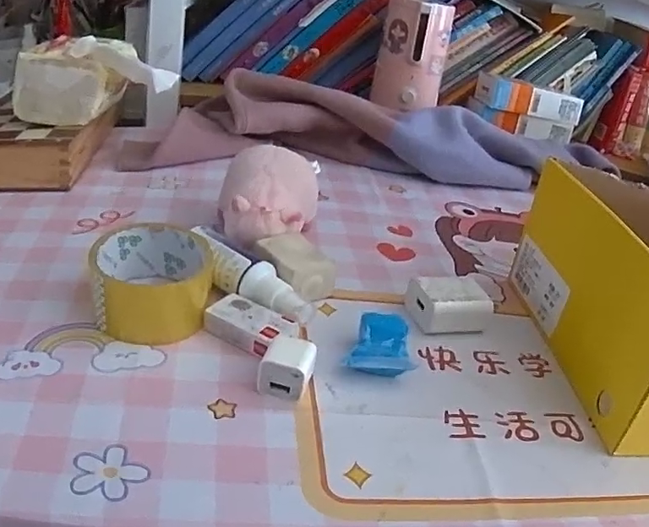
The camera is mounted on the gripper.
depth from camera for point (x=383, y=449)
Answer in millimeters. Close to 336 millimeters.
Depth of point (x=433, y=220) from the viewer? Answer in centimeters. It's about 63.0 centimeters away.
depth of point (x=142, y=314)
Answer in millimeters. 375 millimeters.
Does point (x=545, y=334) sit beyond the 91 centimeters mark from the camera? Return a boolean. false
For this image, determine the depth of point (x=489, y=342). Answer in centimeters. Close to 44.9 centimeters.
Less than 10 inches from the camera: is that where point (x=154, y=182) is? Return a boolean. false
